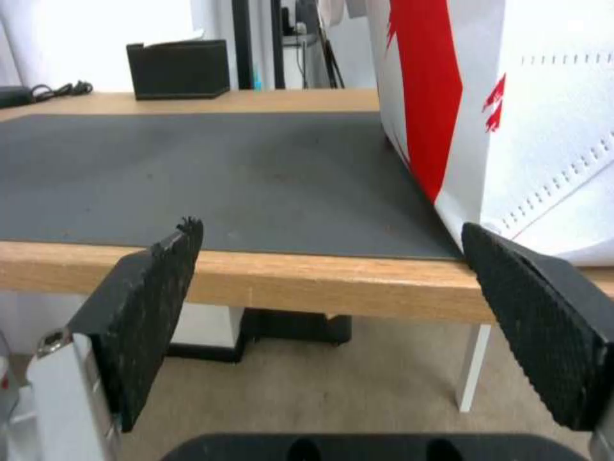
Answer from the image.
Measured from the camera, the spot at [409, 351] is 46.8 inches away.
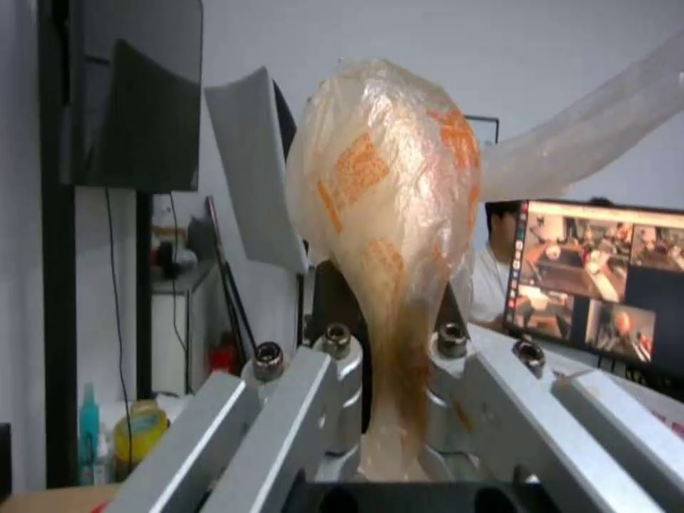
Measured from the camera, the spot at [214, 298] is 107.1 inches away.
